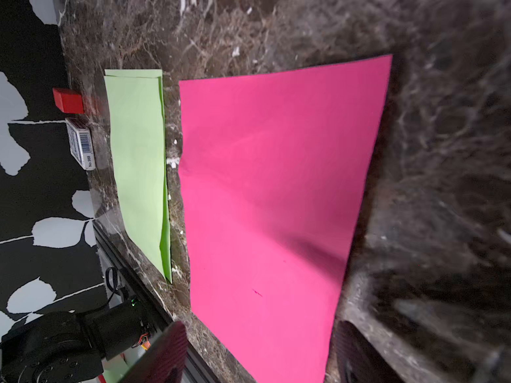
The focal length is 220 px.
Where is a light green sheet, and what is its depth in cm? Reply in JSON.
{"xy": [134, 86], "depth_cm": 22.1}
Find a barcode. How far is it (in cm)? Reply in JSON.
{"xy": [85, 147], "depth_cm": 37.8}
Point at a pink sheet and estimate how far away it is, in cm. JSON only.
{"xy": [280, 132], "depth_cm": 11.4}
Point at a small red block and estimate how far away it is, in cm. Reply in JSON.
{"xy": [68, 99], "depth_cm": 36.1}
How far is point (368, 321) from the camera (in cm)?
10.4
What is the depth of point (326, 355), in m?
0.124
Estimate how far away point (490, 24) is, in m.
0.061
